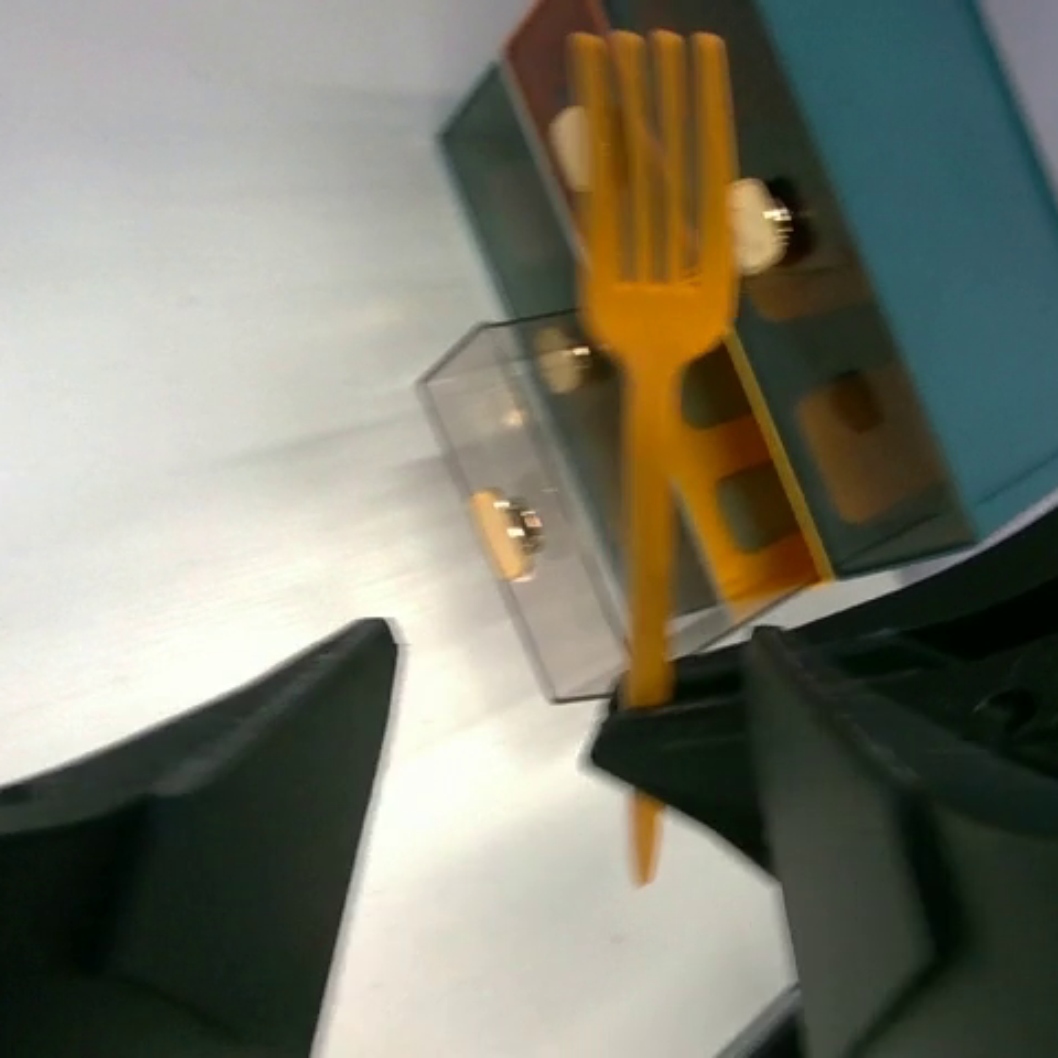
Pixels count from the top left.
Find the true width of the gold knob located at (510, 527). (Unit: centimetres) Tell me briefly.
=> The gold knob located at (510, 527) has a width of 2.5cm.
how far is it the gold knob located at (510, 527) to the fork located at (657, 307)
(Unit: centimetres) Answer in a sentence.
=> The gold knob located at (510, 527) and the fork located at (657, 307) sit about 19.9cm from each other.
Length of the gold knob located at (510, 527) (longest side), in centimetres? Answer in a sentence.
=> The real-world length of the gold knob located at (510, 527) comes to approximately 3.8cm.
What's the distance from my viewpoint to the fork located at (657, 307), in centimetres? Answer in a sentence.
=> The camera is separated from the fork located at (657, 307) by 15.9cm.
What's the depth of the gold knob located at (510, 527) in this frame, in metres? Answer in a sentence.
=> Measured from the camera, the gold knob located at (510, 527) is 0.348m away.
